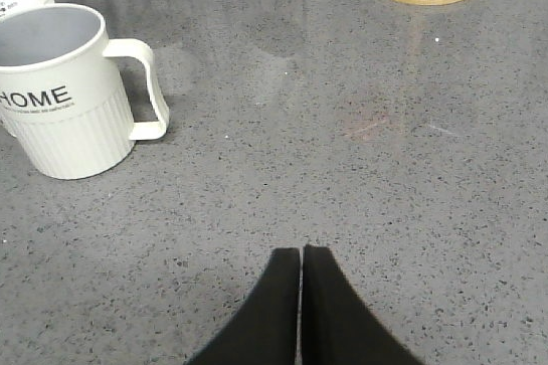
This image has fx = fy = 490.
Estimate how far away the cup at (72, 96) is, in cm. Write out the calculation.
Actual span ≈ 12.1 cm
Endpoints: (47, 5), (95, 175)
Span in pixels = √((95 − 47)² + (175 − 5)²) = 177 px
Depth = focal length × actual span ÷ span in pixels = 490 × 12.1 ÷ 177 = 33.5 cm
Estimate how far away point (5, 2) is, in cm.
34.3
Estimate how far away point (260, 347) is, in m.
0.073
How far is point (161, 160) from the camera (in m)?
0.371
